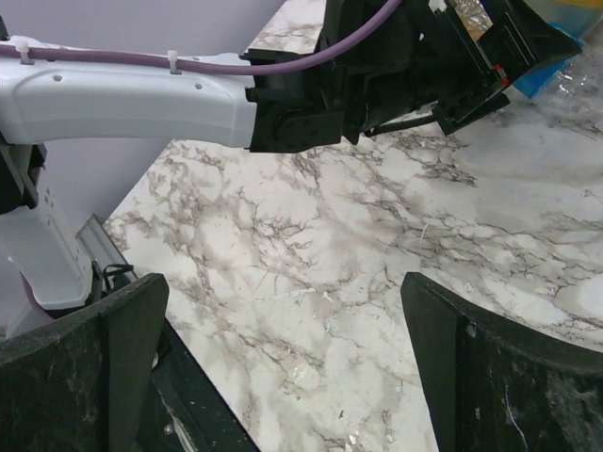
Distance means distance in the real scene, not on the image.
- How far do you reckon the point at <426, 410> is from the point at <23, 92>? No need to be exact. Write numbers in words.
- Four hundred twenty millimetres
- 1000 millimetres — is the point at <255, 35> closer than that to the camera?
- Yes
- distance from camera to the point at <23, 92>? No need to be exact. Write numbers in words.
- Two hundred seventy-four millimetres
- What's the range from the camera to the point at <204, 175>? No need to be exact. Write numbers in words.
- Six hundred ninety-five millimetres
